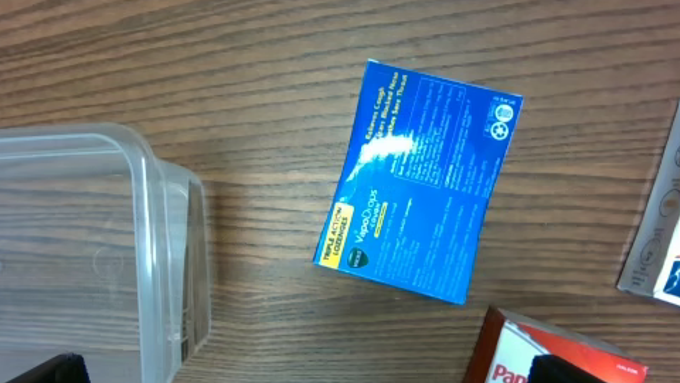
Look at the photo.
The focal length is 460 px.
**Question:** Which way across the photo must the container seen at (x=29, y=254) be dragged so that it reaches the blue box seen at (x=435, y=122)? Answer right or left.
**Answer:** Right.

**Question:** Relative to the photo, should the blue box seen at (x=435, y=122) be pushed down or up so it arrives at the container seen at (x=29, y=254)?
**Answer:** Down.

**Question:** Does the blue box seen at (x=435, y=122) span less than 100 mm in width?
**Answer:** Yes.

